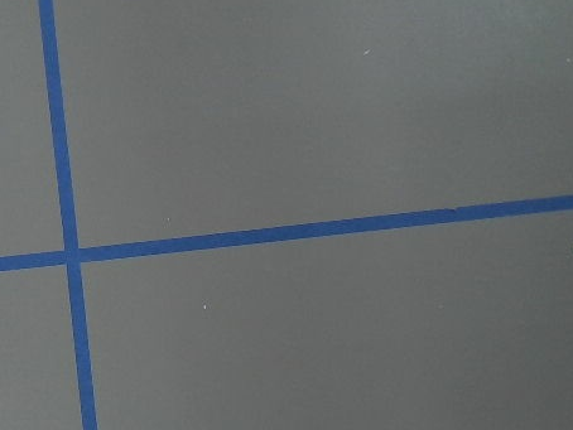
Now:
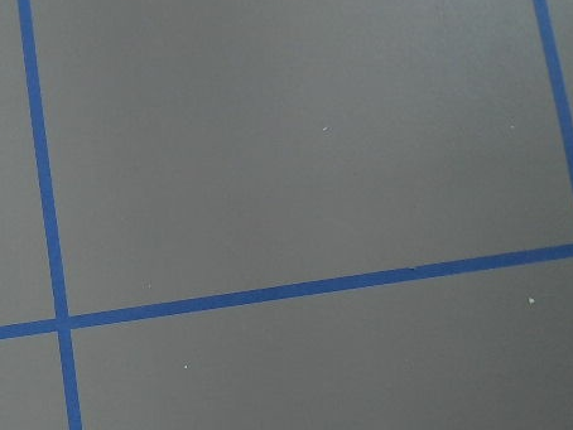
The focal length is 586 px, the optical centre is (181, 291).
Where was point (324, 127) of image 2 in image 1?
[366, 50]
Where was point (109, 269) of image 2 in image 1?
[124, 198]
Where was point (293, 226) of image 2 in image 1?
[326, 158]
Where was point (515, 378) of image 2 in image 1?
[553, 330]
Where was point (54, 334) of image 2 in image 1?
[62, 267]
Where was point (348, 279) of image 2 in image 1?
[383, 218]
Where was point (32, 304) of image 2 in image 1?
[38, 235]
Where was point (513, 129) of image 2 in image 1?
[569, 61]
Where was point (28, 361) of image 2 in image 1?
[33, 295]
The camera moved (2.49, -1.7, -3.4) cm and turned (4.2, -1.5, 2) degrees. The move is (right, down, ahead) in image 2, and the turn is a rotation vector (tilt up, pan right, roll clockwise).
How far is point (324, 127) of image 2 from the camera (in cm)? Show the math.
In image 1: (366, 50)
Lens distortion: small
Without the rotation = (366, 50) rotated by (-4.2, 1.5, -2) degrees = (370, 91)
Shift in x = 370 - 324 = 46 px
Pixels from centre = 370 - 181 = 189 px
Depth = (focal length · move right - pixels from centre · move ahead) / shift = (586 · 2.49 - 189 · (-3.4)) / 46 = (1459.14 - (-642.6)) / 46 = 2101.74 / 46 = 45.7 cm
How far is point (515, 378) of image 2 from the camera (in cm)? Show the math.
In image 1: (553, 330)
Lens distortion: small
Without the rotation = (553, 330) rotated by (-4.2, 1.5, -2) degrees = (579, 361)
Shift in x = 579 - 515 = 64 px
Pixels from centre = 579 - 181 = 398 px
Depth = (focal length · move right - pixels from centre · move ahead) / shift = (586 · 2.49 - 398 · (-3.4)) / 64 = (1459.14 - (-1353.2)) / 64 = 2812.34 / 64 = 43.9 cm
